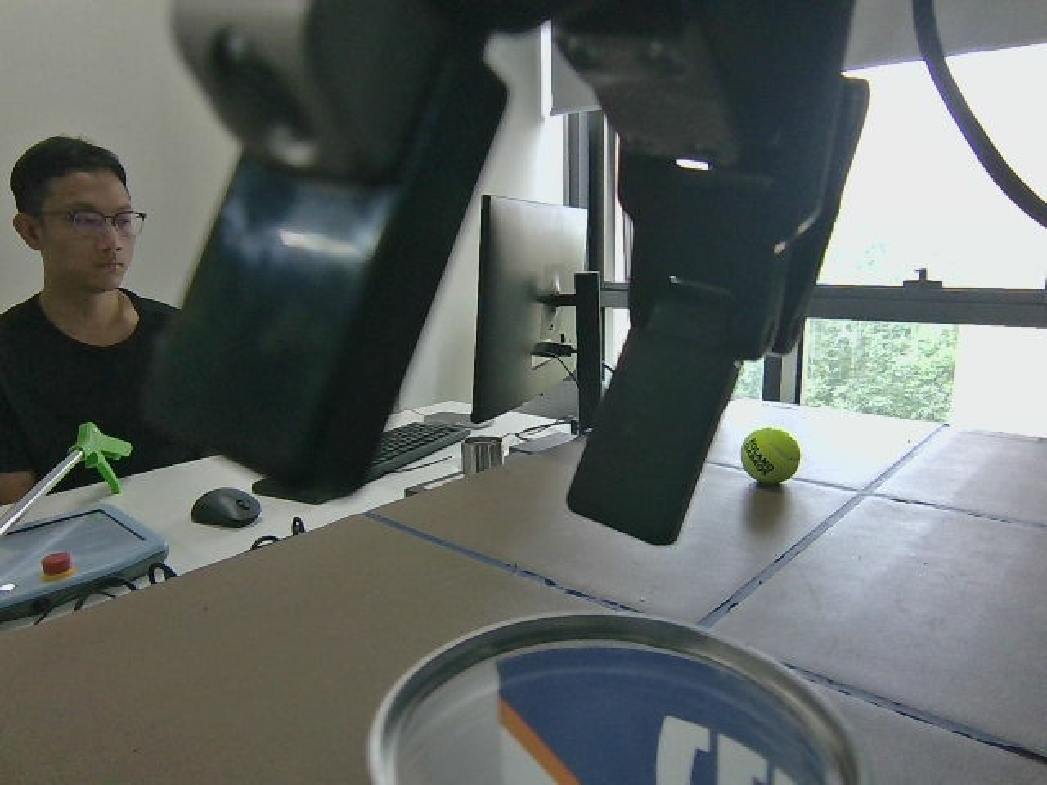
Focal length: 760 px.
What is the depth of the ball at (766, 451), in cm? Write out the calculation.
Actual size ≈ 6.6 cm
Opposite edges: (749, 434), (791, 476)
Size in pixels = sqrt((791 - 749)^2 + (476 - 434)^2) = 59 px
Distance = focal length * actual size / size in pixels = 760 * 6.6 / 59 = 85.0 cm
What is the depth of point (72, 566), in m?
0.860
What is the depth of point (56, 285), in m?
1.339
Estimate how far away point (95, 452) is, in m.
1.183
